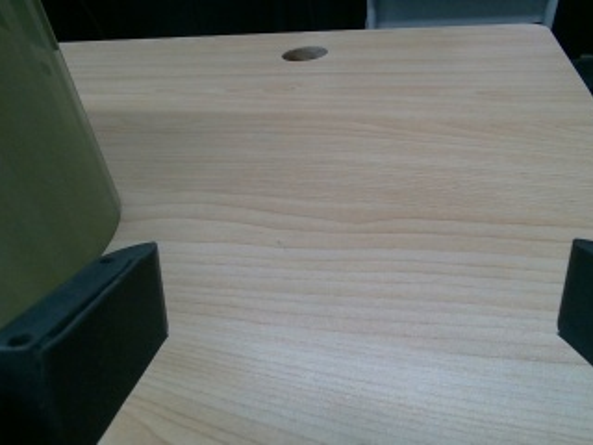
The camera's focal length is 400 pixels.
Of the pair the spot at pixel (427, 134) and the spot at pixel (449, 316), the one farther out is the spot at pixel (427, 134).
The photo places the spot at pixel (217, 88) at a depth of 383 millimeters.
The camera sees the spot at pixel (492, 338) at a depth of 146 millimeters.
The distance from the spot at pixel (217, 88) to the spot at pixel (278, 225) is 221 millimeters.
In this image, the depth of the spot at pixel (458, 125) is roughly 272 millimeters.
In this image, the depth of the spot at pixel (360, 184) is roughly 233 millimeters.
The spot at pixel (278, 225) sits 215 millimeters from the camera.
